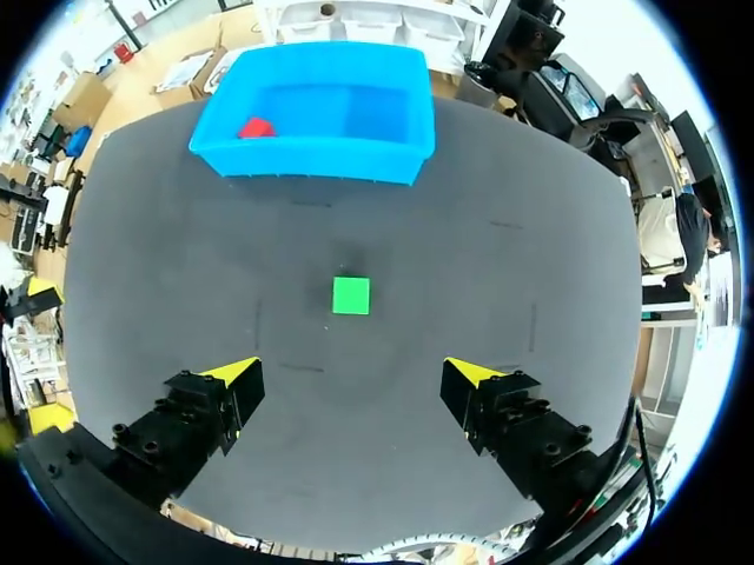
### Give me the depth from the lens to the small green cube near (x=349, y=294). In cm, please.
Roughly 19.9 cm.

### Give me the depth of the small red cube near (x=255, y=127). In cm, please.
Roughly 21.3 cm.

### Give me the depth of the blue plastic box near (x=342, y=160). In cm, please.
Roughly 20.6 cm.

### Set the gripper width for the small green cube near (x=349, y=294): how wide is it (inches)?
1.2 in wide.

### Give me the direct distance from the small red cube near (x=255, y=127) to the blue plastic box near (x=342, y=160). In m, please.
Estimated: 0.111 m.

